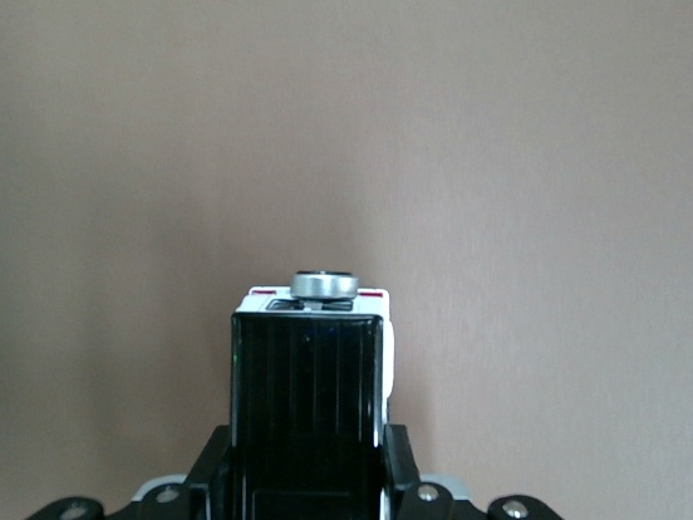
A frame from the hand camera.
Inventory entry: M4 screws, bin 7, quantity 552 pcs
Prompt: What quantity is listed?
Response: 552 pcs

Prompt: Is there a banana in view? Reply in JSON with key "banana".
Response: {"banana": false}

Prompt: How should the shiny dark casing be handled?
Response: Gently, to avoid scratching it.

Prompt: Which of these is closer to the viewer: the point at (229,8) or the point at (311,426)?
Response: Closer: the point at (311,426)

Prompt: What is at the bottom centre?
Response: It is a glossy black block-shaped device with a white end and a silver knob, held between dark arms.

